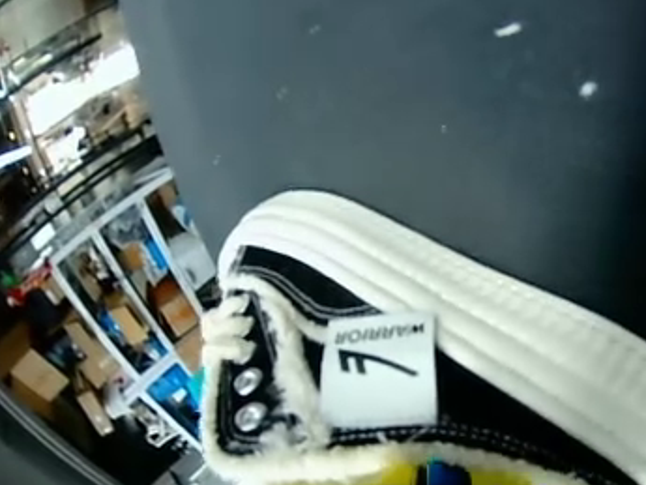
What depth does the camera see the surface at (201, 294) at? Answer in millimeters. ~2924 mm
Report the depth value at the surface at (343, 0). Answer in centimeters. ~11.0 cm
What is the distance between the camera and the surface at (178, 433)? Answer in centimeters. ~327.5 cm
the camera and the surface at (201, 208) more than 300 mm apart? yes
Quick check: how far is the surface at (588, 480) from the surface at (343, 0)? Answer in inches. ~5.9 in
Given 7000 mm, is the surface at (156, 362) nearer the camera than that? yes
